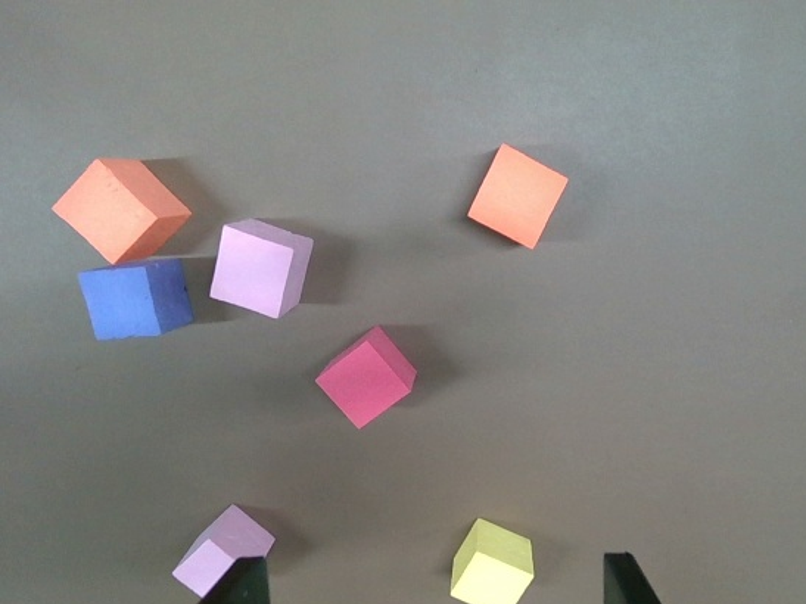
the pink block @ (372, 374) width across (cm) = 7.3
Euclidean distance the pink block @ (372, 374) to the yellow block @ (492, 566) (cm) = 22.8
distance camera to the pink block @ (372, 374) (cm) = 49.1
